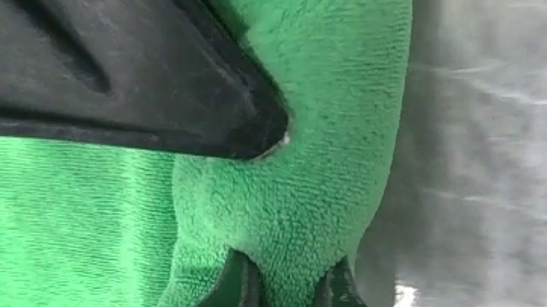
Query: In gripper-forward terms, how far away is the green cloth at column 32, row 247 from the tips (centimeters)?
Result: 2.0 cm
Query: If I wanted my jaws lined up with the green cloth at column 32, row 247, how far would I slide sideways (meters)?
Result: 0.085 m to the left
